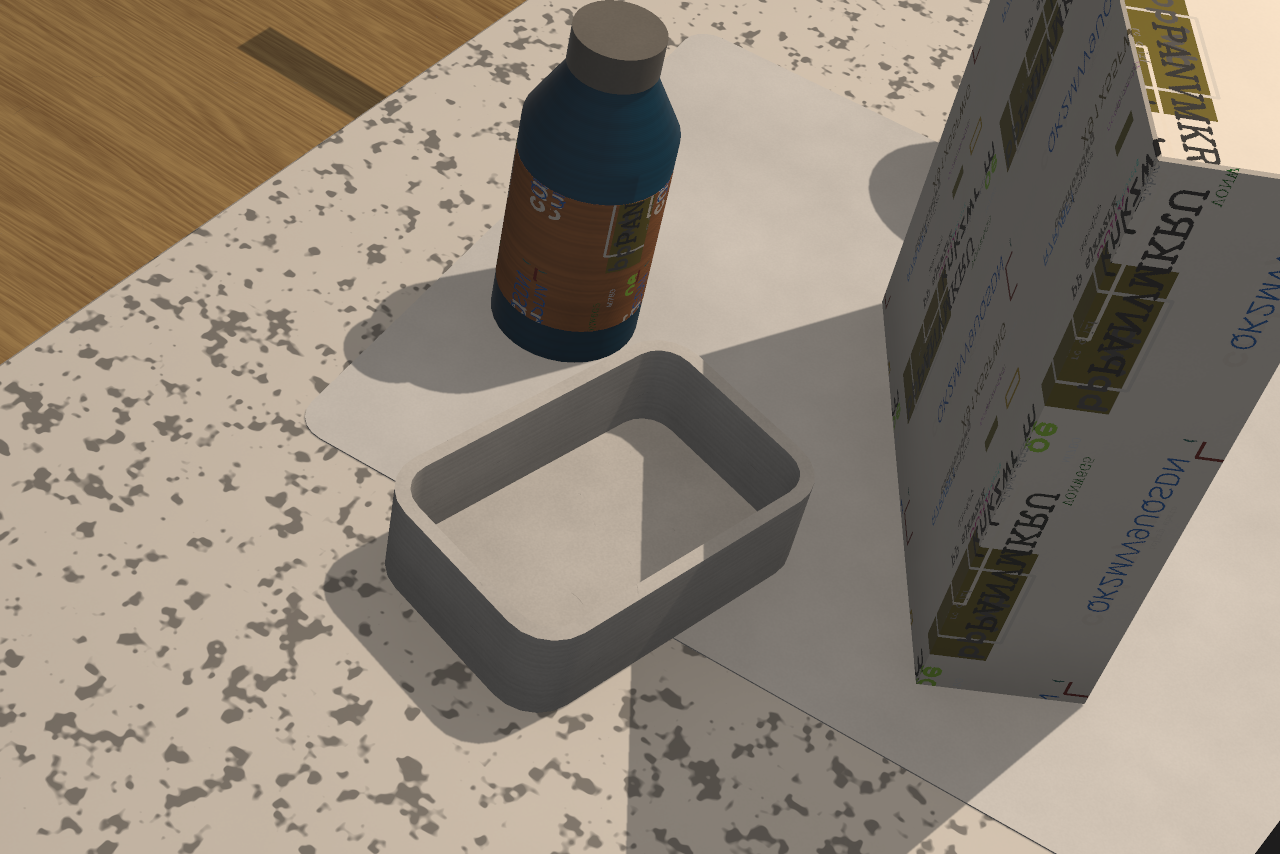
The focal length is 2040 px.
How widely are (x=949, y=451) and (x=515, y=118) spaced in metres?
0.24

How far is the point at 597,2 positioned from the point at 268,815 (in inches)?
10.39

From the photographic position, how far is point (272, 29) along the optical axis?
69.44 inches

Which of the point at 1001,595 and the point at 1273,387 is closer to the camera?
the point at 1001,595

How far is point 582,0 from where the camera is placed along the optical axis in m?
0.83

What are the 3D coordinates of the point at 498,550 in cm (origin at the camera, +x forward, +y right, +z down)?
(62.8, -4.4, 3.8)

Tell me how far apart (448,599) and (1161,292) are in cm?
22.1

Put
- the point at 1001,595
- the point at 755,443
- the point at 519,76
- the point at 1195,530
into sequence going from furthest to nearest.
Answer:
the point at 519,76 → the point at 1195,530 → the point at 755,443 → the point at 1001,595

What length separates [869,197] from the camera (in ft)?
2.56

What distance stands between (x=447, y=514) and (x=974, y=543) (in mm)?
163

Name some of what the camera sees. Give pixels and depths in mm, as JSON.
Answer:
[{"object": "bottle", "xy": [588, 189], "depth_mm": 636}]

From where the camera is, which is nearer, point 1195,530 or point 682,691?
point 682,691

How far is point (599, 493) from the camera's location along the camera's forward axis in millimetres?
651

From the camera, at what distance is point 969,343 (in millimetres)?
614

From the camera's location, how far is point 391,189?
2.418 ft

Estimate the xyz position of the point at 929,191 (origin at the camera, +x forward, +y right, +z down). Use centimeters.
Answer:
(69.0, 9.8, -8.0)

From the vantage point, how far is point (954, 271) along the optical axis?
64.3cm

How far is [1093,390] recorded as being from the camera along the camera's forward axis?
52.8cm
